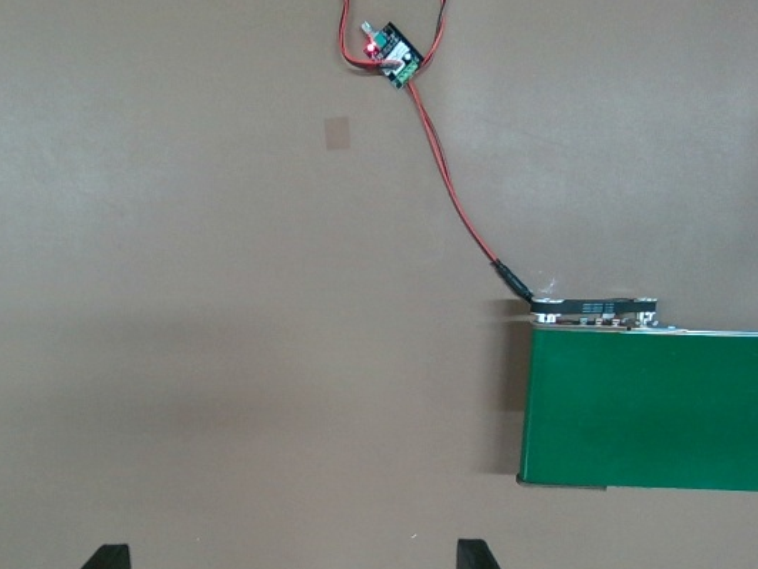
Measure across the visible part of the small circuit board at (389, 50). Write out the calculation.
Physical span: about 6.6 cm
Endpoints: (364, 23), (412, 75)
Apparent span = sqrt((412 - 364)^2 + (75 - 23)^2) = 71 px
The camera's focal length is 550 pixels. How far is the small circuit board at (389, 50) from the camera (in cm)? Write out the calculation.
Distance from the camera = focal length * physical span / apparent span = 550 * 6.6 / 71 = 51.1 cm
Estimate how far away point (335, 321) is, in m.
0.576
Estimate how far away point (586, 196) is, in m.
0.532
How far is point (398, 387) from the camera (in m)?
0.586
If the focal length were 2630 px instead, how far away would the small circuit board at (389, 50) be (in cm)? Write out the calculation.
Distance from the camera = focal length * physical span / apparent span = 2630 * 6.6 / 71 = 244.5 cm
